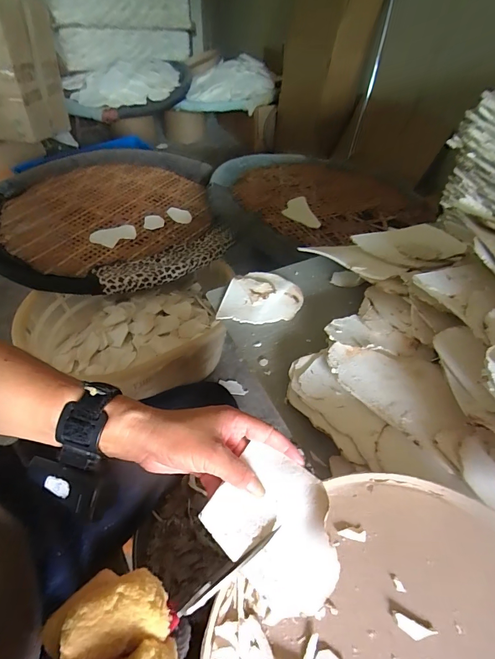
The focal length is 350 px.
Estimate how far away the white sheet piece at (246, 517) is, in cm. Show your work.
Endpoints: (244, 449), (334, 590)
Physical size ≈ 13.9 cm
Size in pixels = √((334 − 244)² + (590 − 449)²) = 167 px
Distance = focal length × physical size ÷ size in pixels = 350 × 13.9 ÷ 167 = 29.1 cm
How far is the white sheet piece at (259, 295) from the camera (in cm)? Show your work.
Endpoints: (223, 294), (303, 304)
Physical size ≈ 13.2 cm
Size in pixels = √((303 − 223)² + (304 − 294)²) = 81 px
Distance = focal length × physical size ÷ size in pixels = 350 × 13.2 ÷ 81 = 57.0 cm
